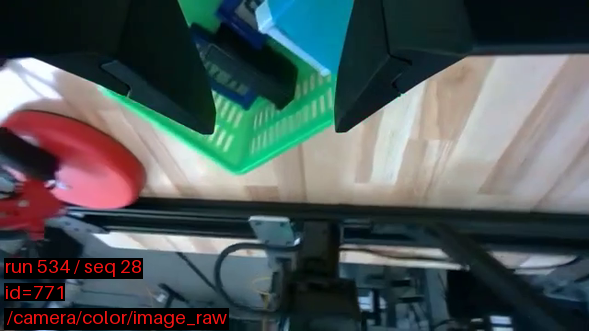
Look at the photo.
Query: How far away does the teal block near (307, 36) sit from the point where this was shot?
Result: 16.1 centimetres
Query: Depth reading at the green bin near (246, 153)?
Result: 23.8 centimetres
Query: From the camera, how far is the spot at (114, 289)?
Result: 407.7 centimetres
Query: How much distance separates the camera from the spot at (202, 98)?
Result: 9.5 centimetres
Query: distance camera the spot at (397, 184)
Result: 32.5 centimetres
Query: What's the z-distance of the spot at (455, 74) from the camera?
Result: 21.4 centimetres
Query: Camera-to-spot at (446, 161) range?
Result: 28.8 centimetres
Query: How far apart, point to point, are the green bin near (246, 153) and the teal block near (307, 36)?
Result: 10.7 centimetres
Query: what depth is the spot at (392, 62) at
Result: 6.1 centimetres
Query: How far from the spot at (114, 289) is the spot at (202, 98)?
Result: 497.5 centimetres
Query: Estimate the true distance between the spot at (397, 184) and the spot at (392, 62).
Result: 28.2 centimetres
